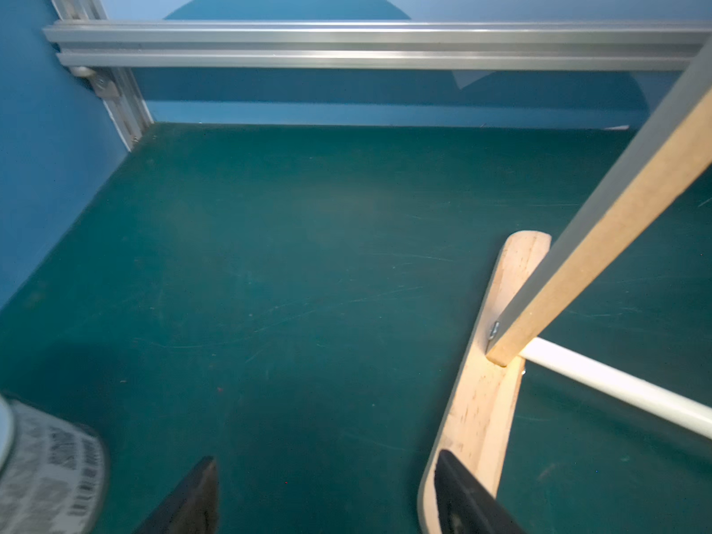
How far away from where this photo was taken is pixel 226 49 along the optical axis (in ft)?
0.981

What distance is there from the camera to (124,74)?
324 mm

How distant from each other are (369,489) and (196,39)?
1.231 feet

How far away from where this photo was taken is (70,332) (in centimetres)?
18.5

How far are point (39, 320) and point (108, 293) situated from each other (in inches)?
1.84

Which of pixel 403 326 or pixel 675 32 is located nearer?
pixel 403 326

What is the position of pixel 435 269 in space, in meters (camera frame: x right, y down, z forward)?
(0.060, 0.003, 0.238)

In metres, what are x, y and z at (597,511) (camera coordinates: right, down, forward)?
(0.113, 0.108, 0.147)

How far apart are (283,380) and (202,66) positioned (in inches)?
12.32

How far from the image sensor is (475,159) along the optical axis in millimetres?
336

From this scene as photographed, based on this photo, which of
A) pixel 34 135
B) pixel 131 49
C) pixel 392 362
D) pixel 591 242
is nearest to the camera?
pixel 591 242

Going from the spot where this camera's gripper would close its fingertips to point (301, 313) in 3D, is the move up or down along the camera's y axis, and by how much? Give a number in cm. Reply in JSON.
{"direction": "up", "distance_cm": 2.4}

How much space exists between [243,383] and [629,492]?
20.5cm

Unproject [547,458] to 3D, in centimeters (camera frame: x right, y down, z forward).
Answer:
(9.7, 9.2, 15.9)

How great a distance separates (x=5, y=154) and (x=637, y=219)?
1.394ft

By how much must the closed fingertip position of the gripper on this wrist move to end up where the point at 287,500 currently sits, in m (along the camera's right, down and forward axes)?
(-0.024, 0.050, 0.045)

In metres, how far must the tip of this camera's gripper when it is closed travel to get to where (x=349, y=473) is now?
0.070

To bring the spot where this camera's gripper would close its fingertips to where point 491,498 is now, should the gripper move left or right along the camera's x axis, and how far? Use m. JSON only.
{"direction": "right", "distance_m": 0.042}

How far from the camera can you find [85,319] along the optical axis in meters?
0.192

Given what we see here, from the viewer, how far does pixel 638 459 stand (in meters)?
0.164

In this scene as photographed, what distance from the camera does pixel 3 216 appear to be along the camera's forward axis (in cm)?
23.3

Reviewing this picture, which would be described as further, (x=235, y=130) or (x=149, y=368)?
(x=235, y=130)

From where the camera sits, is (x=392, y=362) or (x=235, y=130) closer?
(x=392, y=362)

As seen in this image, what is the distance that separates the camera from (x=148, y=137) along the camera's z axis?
13.74 inches

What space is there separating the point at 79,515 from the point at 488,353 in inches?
8.46

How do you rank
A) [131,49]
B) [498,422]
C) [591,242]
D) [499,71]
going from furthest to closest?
1. [499,71]
2. [131,49]
3. [498,422]
4. [591,242]

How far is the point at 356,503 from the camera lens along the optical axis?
138mm
